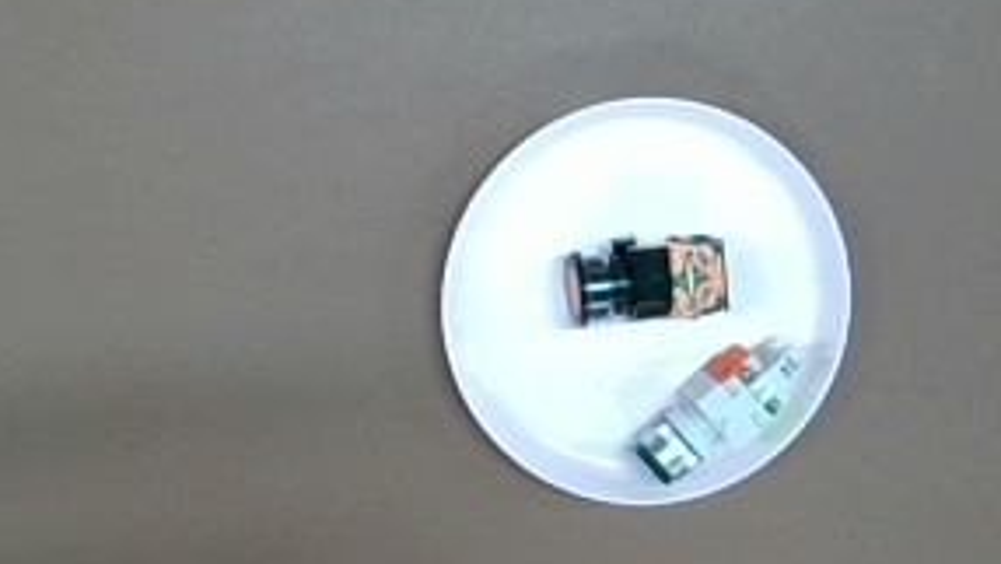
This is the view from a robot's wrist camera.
Judging by the image, how wide do you think the white plate @ x=561, y=394 is?
My estimate is 186 millimetres.

